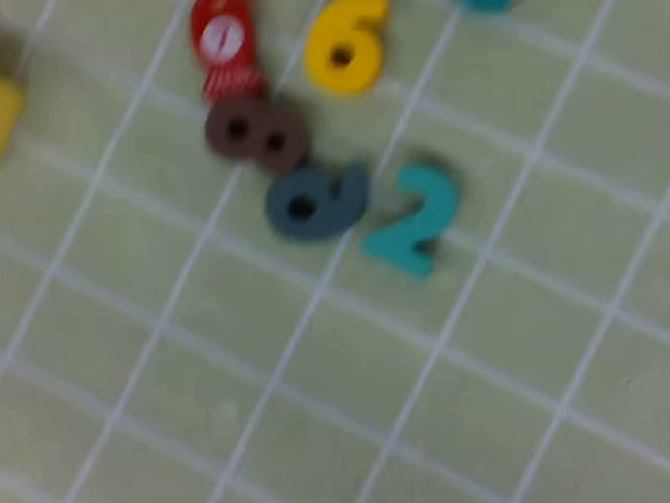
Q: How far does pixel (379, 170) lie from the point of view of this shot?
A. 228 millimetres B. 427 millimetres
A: B.
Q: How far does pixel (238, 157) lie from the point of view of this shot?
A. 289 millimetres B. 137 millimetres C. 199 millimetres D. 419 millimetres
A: D.
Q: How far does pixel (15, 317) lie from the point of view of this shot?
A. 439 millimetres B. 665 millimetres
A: A.
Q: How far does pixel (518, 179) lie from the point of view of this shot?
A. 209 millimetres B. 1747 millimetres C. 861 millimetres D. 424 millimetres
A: D.
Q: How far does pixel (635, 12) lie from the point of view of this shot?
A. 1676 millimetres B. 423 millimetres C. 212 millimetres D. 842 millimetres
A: B.
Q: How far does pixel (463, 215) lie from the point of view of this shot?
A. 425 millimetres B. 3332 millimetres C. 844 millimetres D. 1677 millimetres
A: A.
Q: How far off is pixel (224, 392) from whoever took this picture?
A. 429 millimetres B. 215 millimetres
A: A.
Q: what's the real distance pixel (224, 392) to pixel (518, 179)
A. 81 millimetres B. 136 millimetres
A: B.
